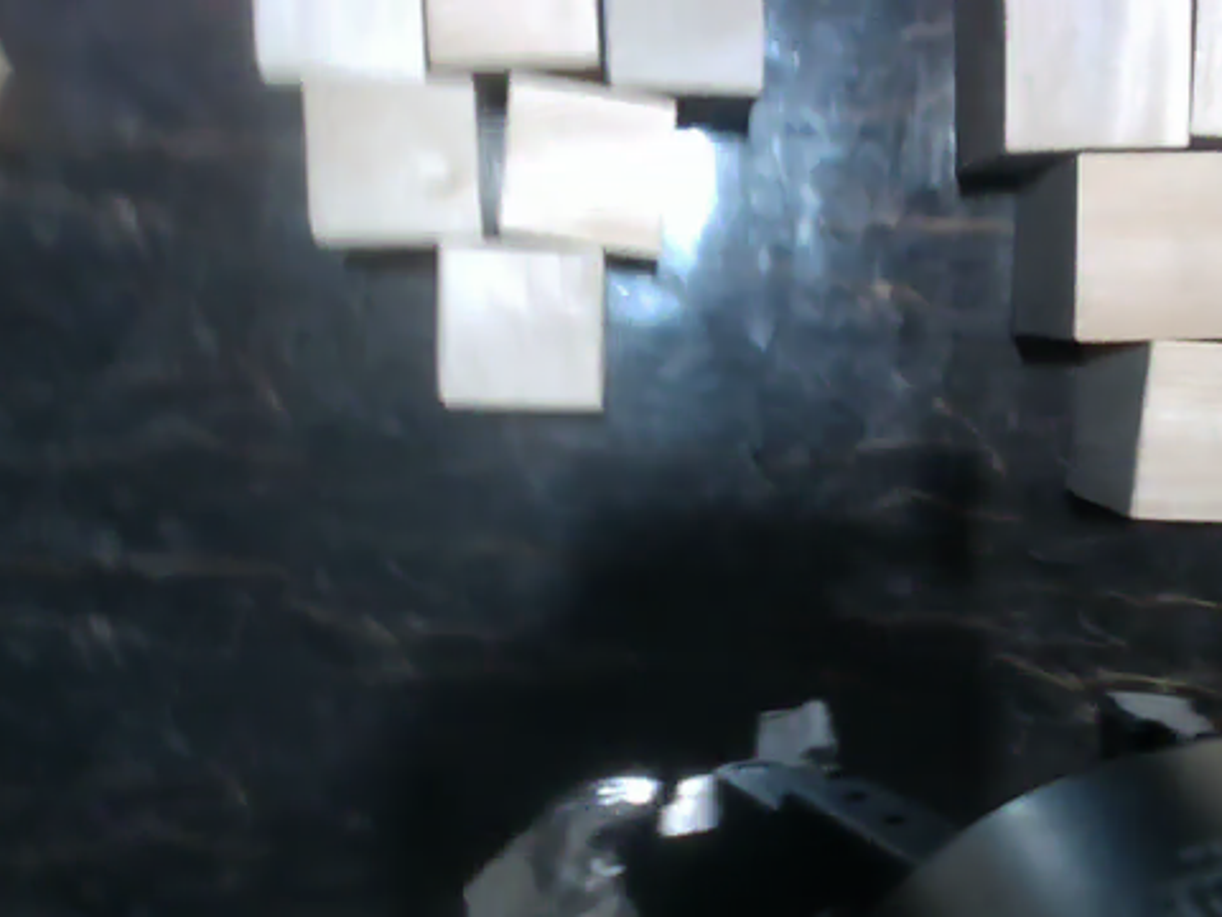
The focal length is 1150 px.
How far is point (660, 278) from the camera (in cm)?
40.6
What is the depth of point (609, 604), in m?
0.42
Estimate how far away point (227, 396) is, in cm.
39.5
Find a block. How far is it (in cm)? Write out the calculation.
Location: (1197, 447)
Endpoints: (1196, 519), (1205, 344)
Span in pixels = √((1205 − 1196)² + (519 − 344)²) = 175 px
Real span ≈ 5.7 cm
Depth = focal length × real span ÷ span in pixels = 1150 × 5.7 ÷ 175 = 37.5 cm
